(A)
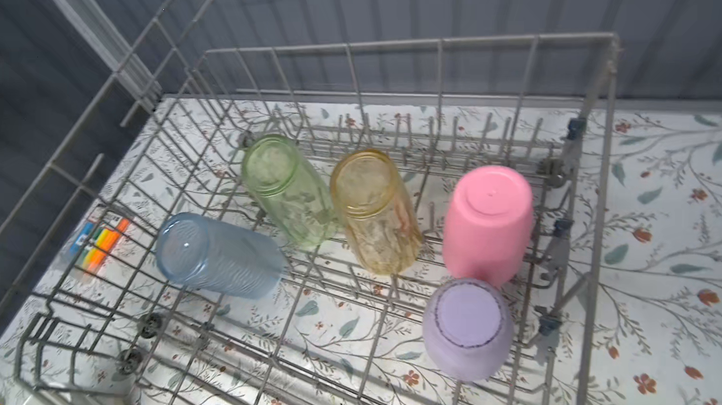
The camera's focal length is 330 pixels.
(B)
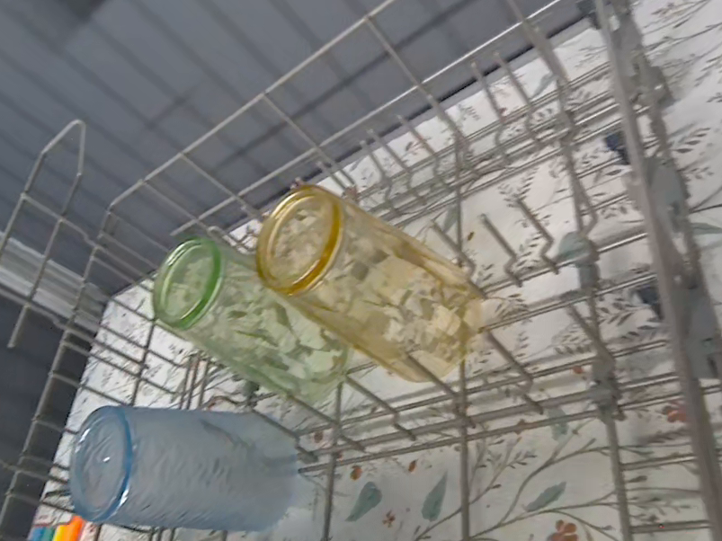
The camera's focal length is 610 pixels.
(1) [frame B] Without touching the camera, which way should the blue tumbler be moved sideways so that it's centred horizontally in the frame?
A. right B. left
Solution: A
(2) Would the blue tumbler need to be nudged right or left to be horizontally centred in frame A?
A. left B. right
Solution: B
